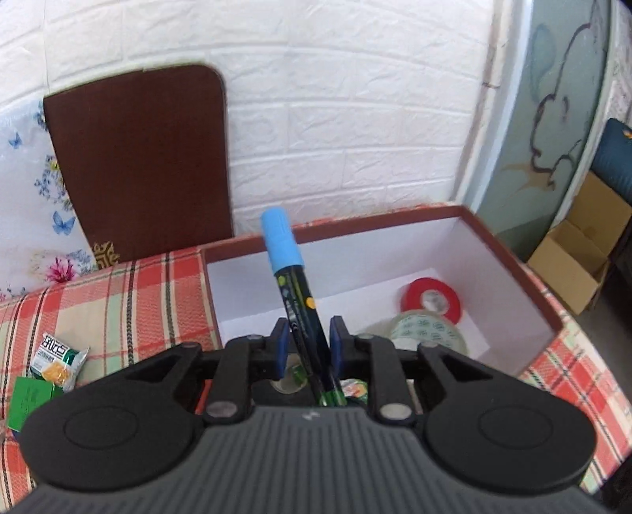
> Point to the red-rimmed white-lined cardboard box, then give the depth in mm.
column 510, row 257, 258 millimetres
> Give me the depth of the spot at pixel column 481, row 222. Tell me briefly.
Close to 288 millimetres.
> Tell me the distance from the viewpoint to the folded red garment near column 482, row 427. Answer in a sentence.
This photo doesn't show any folded red garment.
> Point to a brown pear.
The camera can't see the brown pear from here.
